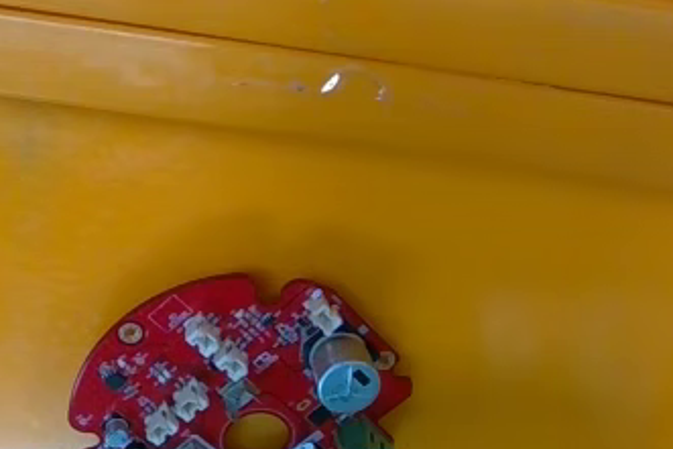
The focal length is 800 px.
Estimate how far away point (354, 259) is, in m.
0.216
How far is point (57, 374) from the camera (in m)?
0.229
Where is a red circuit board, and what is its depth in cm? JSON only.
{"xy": [145, 362], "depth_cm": 21.2}
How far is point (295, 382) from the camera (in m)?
0.218
